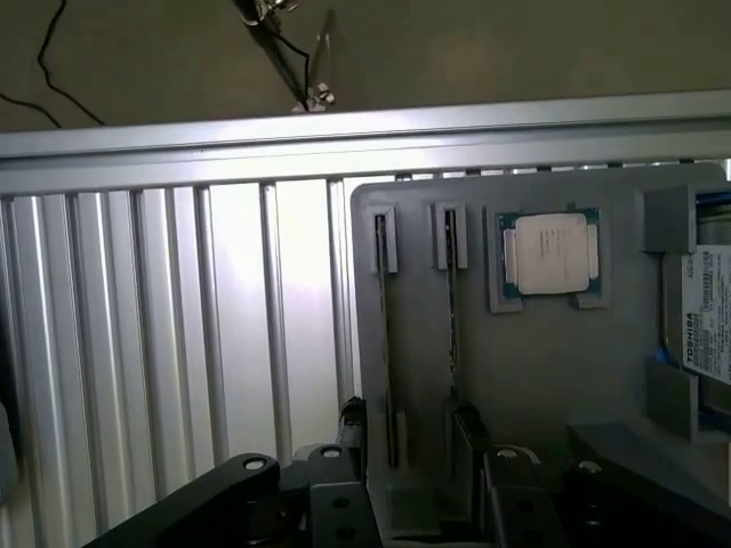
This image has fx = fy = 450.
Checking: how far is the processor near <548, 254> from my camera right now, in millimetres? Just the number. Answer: 234
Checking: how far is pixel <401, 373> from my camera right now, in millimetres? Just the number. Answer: 251
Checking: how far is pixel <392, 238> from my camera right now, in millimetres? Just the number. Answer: 231
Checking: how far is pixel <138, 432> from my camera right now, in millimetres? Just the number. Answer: 273
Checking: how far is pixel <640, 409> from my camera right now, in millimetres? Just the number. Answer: 250
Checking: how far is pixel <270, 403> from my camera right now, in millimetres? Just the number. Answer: 269
